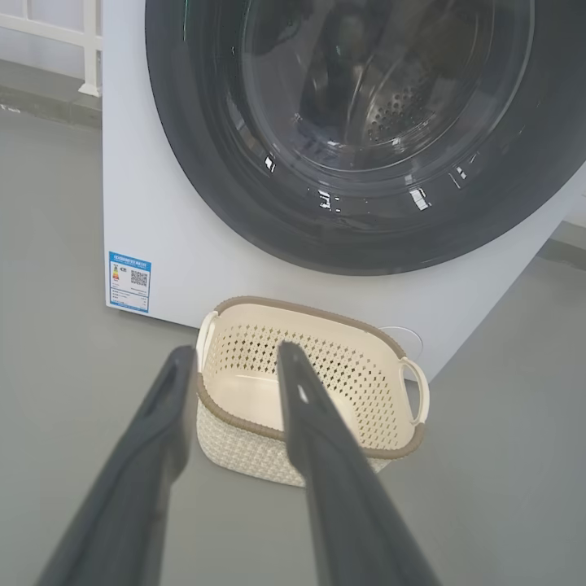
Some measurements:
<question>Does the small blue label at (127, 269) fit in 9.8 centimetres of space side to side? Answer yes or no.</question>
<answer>Yes</answer>
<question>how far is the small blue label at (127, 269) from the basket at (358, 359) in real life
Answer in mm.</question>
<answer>About 361 millimetres.</answer>
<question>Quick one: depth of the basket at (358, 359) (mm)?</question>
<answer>Close to 580 millimetres.</answer>
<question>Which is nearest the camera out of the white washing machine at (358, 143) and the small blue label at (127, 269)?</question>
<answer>That would be the white washing machine.</answer>
